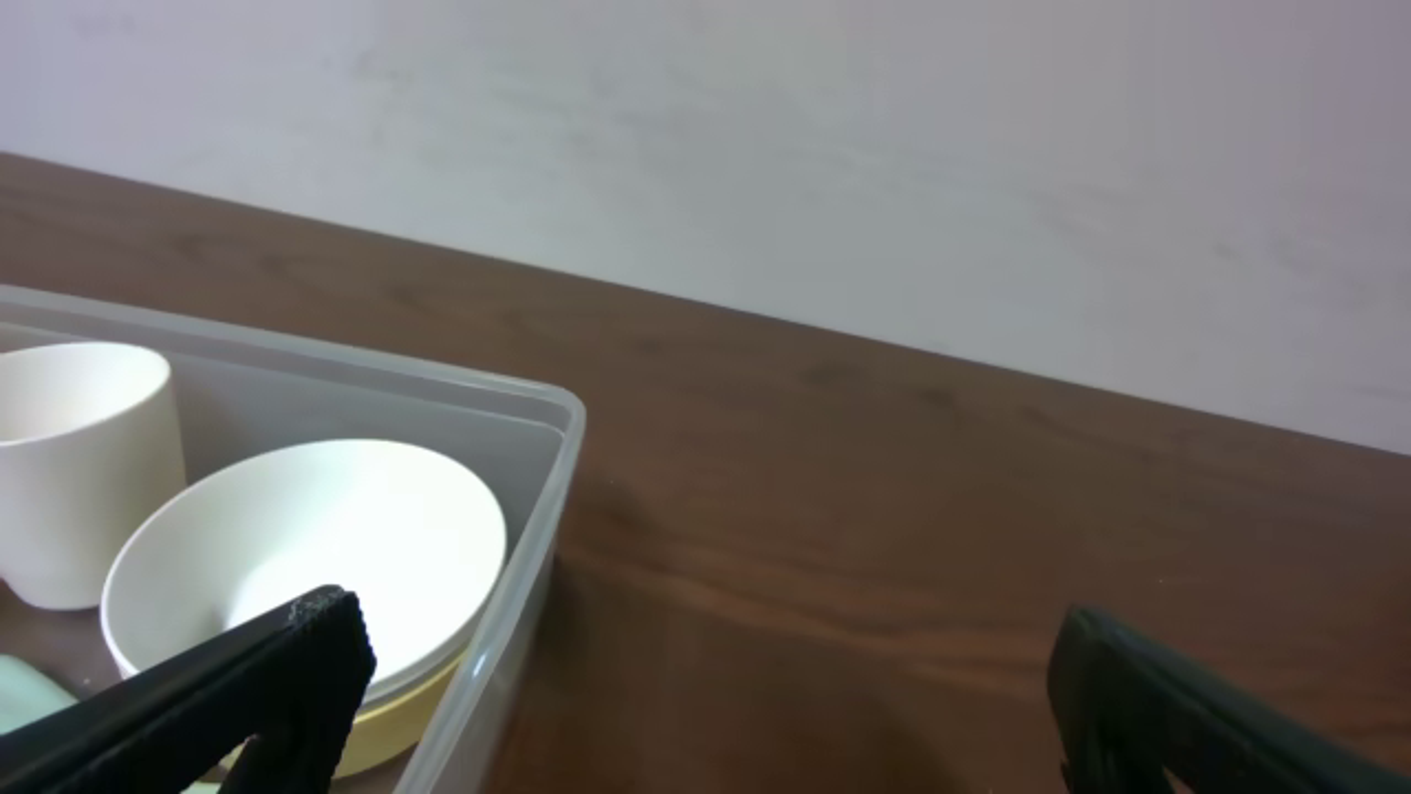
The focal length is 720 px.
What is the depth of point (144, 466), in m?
0.26
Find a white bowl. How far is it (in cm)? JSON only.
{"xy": [364, 517], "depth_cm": 27.6}
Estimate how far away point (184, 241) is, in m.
0.58
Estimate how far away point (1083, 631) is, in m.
0.09
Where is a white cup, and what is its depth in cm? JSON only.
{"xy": [91, 437], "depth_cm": 23.8}
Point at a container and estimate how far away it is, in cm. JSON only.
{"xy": [276, 389], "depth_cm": 28.6}
